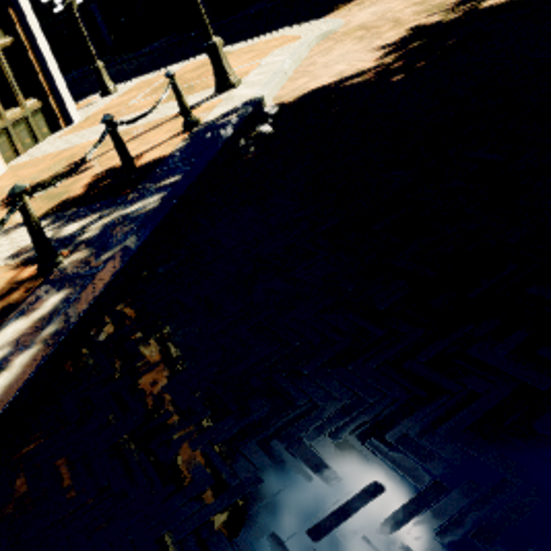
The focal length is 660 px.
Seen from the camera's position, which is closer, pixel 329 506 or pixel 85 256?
pixel 329 506

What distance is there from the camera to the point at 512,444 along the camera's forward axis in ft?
9.39

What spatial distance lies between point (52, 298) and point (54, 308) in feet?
0.76

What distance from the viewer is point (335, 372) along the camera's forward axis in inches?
141

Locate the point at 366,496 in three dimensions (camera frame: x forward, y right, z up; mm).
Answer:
(2856, 316, -816)

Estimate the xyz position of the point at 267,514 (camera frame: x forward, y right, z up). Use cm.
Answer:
(293, -7, -93)

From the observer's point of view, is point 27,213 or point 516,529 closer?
point 516,529

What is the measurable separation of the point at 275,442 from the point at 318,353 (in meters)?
0.64

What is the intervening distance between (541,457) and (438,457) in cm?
36

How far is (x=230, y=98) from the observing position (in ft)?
33.3

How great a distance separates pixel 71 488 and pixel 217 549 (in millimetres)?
987

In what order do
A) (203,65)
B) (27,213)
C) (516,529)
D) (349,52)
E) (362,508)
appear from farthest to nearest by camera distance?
(203,65), (349,52), (27,213), (362,508), (516,529)

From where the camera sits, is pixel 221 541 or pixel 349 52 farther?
pixel 349 52

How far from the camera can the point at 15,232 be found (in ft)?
24.7

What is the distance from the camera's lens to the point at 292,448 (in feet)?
10.5

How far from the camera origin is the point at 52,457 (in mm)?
3707

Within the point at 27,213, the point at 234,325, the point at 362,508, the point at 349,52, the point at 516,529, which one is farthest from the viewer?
the point at 349,52

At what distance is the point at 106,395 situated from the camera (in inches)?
160

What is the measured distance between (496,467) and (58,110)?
13045 millimetres

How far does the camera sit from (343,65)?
10010 millimetres

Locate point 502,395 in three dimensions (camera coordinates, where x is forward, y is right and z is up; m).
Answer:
(3.10, 0.91, -0.46)

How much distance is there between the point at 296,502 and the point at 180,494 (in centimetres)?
56

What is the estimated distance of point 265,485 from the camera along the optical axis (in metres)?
3.06
